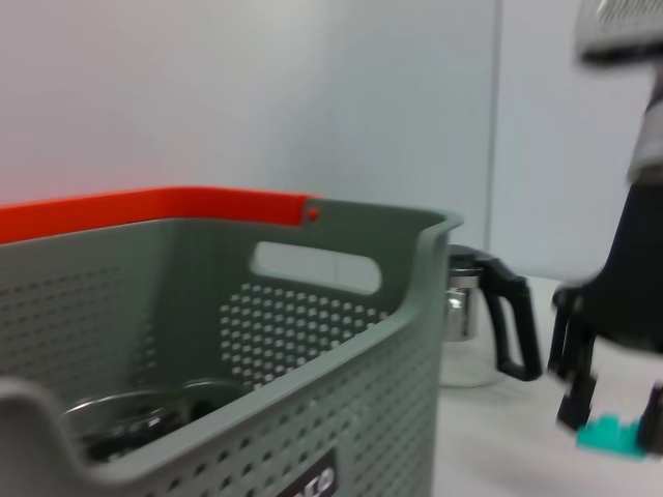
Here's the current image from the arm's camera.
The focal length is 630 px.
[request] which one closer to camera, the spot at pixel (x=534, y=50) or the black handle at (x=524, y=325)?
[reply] black handle at (x=524, y=325)
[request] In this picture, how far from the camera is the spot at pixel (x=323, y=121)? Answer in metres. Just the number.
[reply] 0.638
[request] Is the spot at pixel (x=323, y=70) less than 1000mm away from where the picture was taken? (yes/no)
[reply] yes
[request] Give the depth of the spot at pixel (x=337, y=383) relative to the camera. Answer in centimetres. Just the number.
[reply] 26.0
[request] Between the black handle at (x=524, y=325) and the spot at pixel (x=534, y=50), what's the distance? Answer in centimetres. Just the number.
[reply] 48.8
